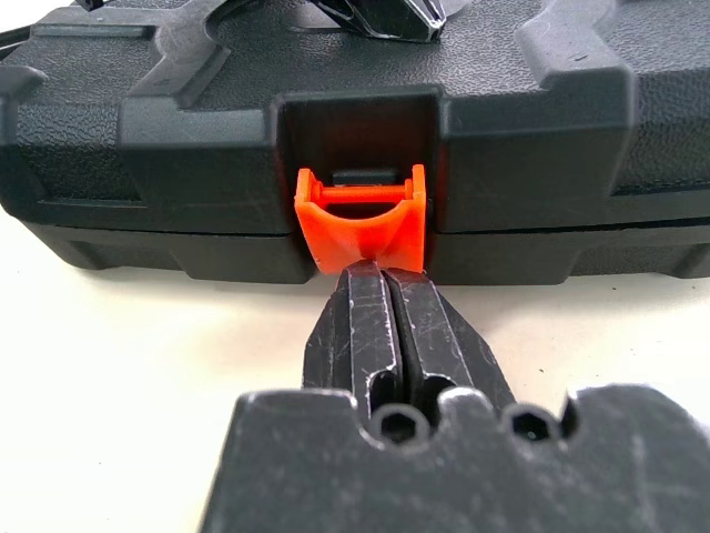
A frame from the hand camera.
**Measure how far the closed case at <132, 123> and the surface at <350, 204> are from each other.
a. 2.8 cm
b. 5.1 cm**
b.

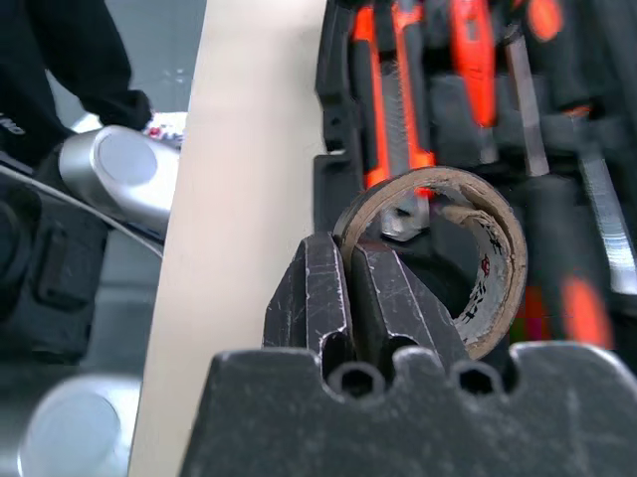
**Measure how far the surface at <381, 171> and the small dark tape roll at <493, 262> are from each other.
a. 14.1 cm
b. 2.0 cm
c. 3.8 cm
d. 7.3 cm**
d.

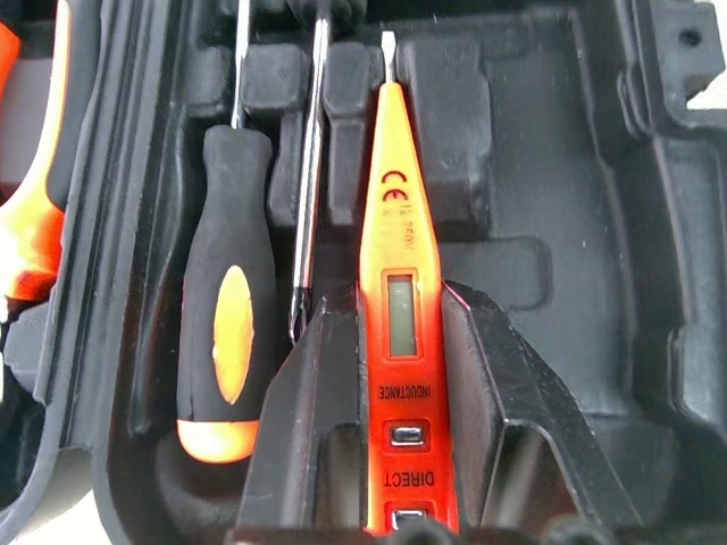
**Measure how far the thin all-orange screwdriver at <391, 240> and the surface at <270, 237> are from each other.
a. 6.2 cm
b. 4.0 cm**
b.

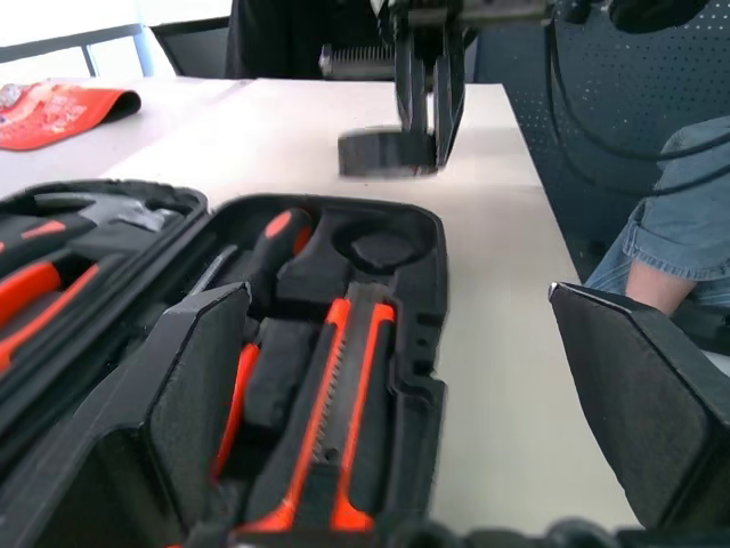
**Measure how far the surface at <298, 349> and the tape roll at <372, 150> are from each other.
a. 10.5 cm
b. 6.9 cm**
a.

